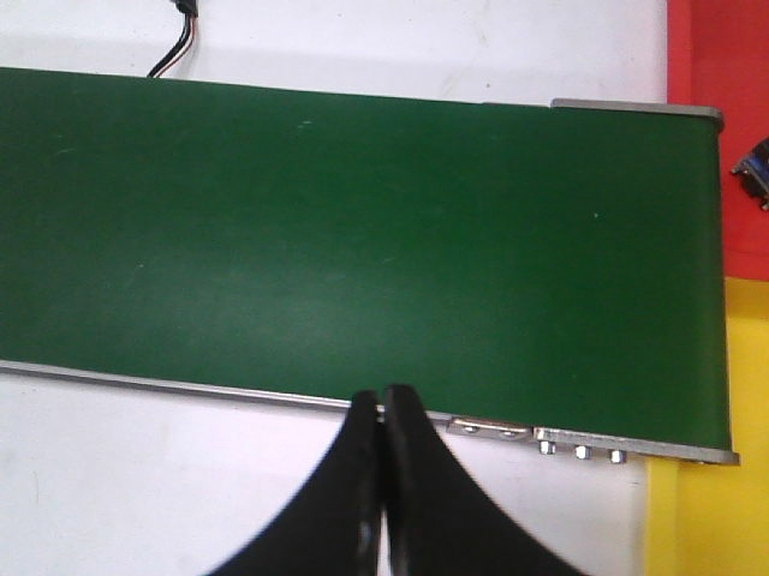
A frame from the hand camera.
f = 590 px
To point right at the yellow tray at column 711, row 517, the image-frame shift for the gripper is down.
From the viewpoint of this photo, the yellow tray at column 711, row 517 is 29 cm away.
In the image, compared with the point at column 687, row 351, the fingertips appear lower.
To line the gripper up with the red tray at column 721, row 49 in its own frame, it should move 21 cm to the right and 7 cm up.
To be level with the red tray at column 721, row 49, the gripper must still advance 30 cm.
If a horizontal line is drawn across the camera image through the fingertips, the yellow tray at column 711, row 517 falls below it.
